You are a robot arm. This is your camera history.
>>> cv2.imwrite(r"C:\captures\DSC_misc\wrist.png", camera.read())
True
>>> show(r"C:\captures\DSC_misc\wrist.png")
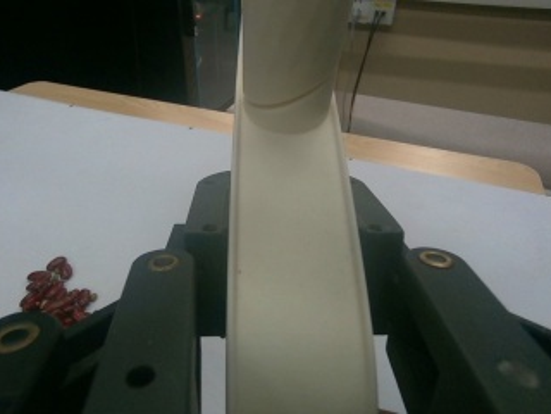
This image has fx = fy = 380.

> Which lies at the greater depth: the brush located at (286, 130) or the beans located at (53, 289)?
the beans
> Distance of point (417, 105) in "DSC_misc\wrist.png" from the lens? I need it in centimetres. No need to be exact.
about 151 centimeters
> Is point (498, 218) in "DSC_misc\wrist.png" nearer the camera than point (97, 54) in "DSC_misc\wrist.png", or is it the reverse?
point (498, 218) in "DSC_misc\wrist.png"
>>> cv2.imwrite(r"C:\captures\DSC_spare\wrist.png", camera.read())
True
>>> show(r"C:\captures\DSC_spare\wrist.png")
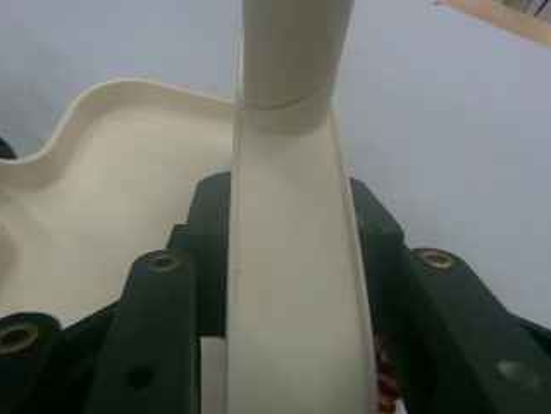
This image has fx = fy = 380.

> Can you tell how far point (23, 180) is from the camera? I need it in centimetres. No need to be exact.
about 17 centimeters
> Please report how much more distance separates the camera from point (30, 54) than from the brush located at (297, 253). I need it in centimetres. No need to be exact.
about 17 centimeters
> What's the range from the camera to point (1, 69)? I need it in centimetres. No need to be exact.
about 23 centimeters
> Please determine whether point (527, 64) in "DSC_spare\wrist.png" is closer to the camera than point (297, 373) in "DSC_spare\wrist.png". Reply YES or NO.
NO
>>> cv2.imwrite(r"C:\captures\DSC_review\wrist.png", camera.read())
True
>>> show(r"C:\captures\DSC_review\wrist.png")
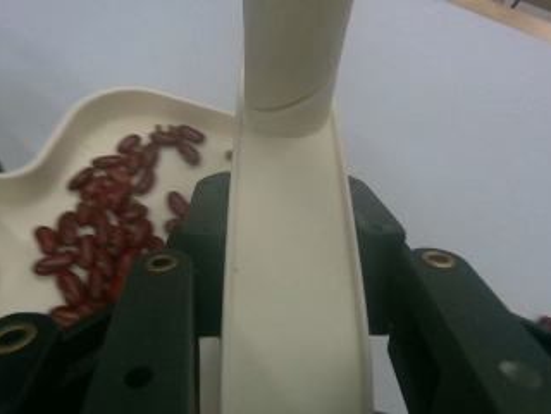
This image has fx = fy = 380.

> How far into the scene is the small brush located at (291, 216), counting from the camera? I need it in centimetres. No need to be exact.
about 8 centimeters
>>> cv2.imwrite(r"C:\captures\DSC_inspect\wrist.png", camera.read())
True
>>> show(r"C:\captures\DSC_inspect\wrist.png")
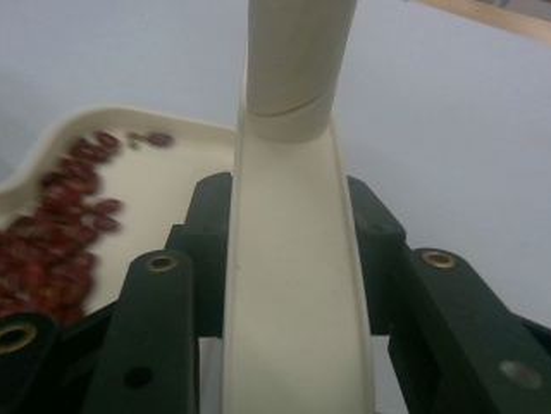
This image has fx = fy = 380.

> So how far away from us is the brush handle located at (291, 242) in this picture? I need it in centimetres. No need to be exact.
about 8 centimeters
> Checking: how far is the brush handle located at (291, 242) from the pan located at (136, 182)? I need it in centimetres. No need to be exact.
about 15 centimeters
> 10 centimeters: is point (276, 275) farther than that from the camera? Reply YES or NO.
NO
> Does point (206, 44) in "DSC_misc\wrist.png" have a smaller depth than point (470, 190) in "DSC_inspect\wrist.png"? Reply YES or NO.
NO
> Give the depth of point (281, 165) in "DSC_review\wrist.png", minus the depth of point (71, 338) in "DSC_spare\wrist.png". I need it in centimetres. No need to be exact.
3 centimeters
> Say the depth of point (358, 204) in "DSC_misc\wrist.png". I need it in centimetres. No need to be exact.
about 9 centimeters
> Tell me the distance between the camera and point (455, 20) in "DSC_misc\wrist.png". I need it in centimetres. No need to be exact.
about 127 centimeters
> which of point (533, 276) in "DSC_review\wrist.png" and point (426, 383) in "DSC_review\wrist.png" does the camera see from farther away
point (533, 276) in "DSC_review\wrist.png"
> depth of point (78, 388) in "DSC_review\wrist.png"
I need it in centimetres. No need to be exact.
about 6 centimeters
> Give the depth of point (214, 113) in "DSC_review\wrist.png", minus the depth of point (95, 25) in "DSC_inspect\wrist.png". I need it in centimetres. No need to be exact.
-11 centimeters
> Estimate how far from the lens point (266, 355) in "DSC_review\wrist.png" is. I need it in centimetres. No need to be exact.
about 6 centimeters
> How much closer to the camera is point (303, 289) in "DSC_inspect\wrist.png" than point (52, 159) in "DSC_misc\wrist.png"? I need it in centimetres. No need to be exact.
33 centimeters
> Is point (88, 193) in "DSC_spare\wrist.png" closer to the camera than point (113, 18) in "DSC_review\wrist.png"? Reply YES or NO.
YES
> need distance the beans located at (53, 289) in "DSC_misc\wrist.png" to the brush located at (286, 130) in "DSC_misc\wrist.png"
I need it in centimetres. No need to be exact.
about 24 centimeters
